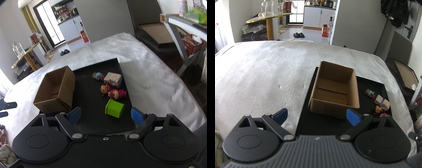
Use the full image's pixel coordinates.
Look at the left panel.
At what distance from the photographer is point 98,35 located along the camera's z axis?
163.9cm

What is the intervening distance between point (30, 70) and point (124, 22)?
1.94m

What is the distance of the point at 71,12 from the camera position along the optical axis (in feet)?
7.34

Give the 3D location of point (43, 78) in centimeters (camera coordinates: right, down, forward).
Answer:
(-32.4, -3.1, 42.7)

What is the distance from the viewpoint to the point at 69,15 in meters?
2.25

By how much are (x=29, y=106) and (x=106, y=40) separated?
2.601ft

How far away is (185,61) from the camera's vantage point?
0.48 metres

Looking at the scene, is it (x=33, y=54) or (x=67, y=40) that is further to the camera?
(x=67, y=40)

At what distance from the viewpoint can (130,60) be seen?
488mm

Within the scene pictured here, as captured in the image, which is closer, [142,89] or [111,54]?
[142,89]

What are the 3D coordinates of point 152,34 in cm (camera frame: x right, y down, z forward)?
(34.5, -37.1, 57.9)

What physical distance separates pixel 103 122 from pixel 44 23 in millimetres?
3775

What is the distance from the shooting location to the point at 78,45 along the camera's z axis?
7.477 feet

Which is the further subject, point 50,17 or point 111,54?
point 50,17

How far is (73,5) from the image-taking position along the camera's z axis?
2166 mm

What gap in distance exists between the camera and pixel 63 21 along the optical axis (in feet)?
7.10

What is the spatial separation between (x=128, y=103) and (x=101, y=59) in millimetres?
352
